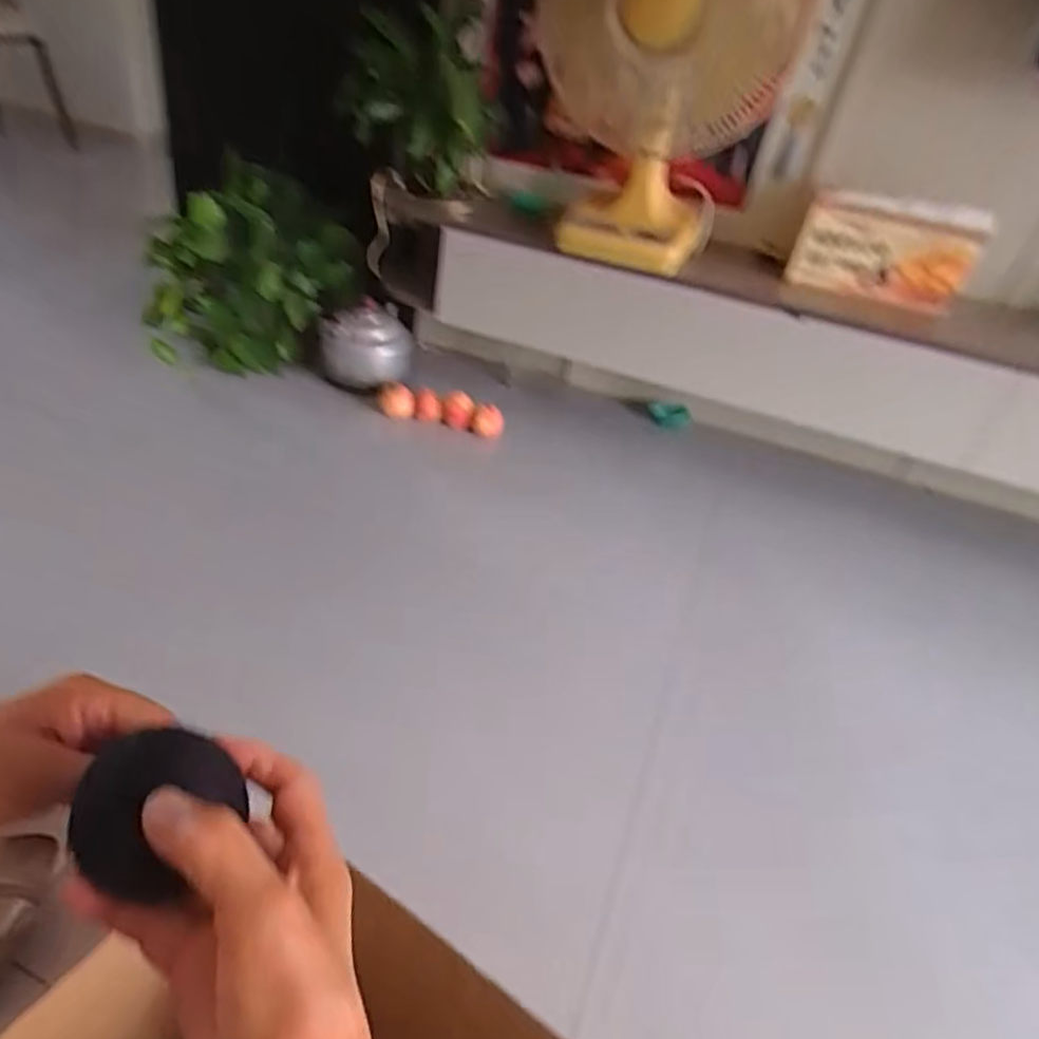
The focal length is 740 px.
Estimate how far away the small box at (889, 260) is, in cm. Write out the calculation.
Endpoints: (799, 230), (975, 267)
True size ≈ 31.4 cm
Size in pixels = √((975 - 799)² + (267 - 230)²) = 180 px
Depth = focal length × true size / size in pixels = 740 × 31.4 / 180 = 129.1 cm
